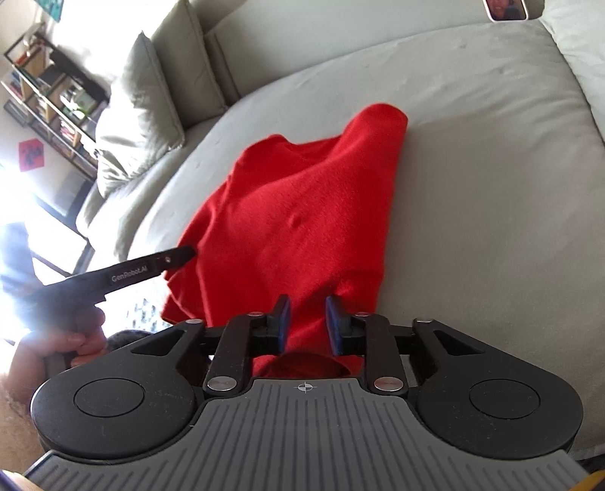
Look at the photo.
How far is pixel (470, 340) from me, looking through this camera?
Approximately 73 mm
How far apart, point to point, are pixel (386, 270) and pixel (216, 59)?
Approximately 888 mm
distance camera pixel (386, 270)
Approximately 193 mm
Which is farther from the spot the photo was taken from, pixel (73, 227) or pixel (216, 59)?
Pixel (73, 227)
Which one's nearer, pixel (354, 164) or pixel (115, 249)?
Pixel (354, 164)
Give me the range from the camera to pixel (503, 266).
Approximately 146 mm
